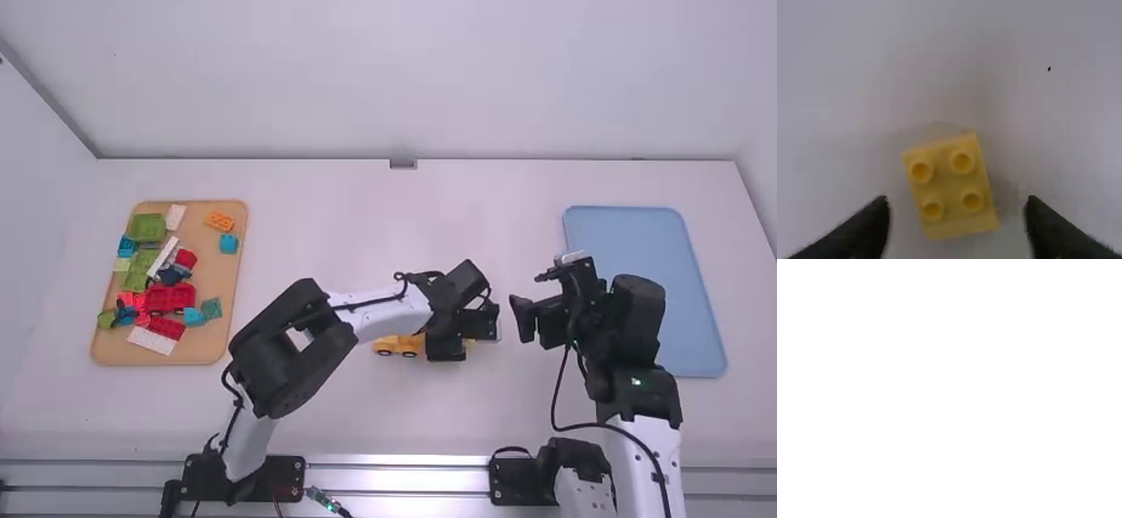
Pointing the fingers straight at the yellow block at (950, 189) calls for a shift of 2 millimetres left and 15 millimetres up.
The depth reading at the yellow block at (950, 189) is 85 millimetres.
